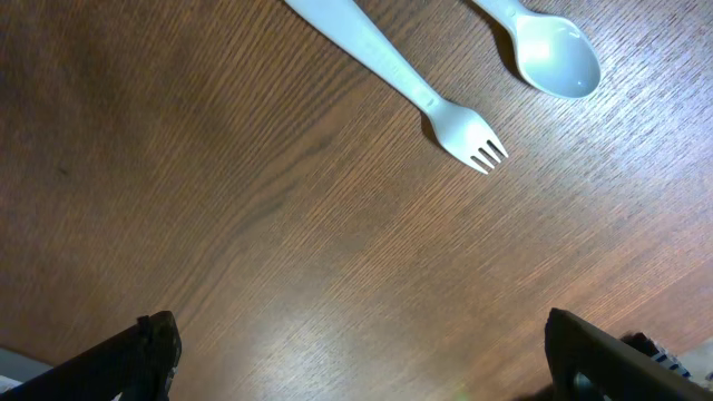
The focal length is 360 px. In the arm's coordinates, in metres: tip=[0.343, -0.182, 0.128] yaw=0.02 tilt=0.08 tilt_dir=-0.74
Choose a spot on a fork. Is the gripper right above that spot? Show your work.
Fork: pixel (466, 137)
Where the gripper would land: (341, 151)
Error right in the image: about 0.070 m
Error up in the image: about 0.013 m
Image right, in the arm's axes = (cos(yaw), sin(yaw)) = (cos(0.02), sin(0.02)) = (1.000, 0.020)
Image up, in the arm's axes = (-sin(yaw), cos(yaw)) = (-0.020, 1.000)
Move = error right * image right + error up * image up = 0.070 * (1.000, 0.020) + 0.013 * (-0.020, 1.000) = (0.070, 0.014) m
Goal = tip + move = (0.343, -0.182) + (0.070, 0.014) = (0.413, -0.168) m
Length of the move = sqrt(0.070^2 + 0.014^2) = 0.071 m
Lined up (within 0.02 m)? 0.071 >= 0.02, so no
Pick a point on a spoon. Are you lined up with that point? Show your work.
Spoon: pixel (558, 61)
Where the gripper would land: (341, 151)
Error right in the image: about 0.114 m
Error up in the image: about 0.053 m
Image right, in the arm's axes = (cos(yaw), sin(yaw)) = (cos(0.02), sin(0.02)) = (1.000, 0.020)
Image up, in the arm's axes = (-sin(yaw), cos(yaw)) = (-0.020, 1.000)
Move = error right * image right + error up * image up = 0.114 * (1.000, 0.020) + 0.053 * (-0.020, 1.000) = (0.113, 0.055) m
Goal = tip + move = (0.343, -0.182) + (0.113, 0.055) = (0.456, -0.127) m
Length of the move = sqrt(0.113^2 + 0.055^2) = 0.126 m
Lined up (within 0.02 m)? 0.126 >= 0.02, so no
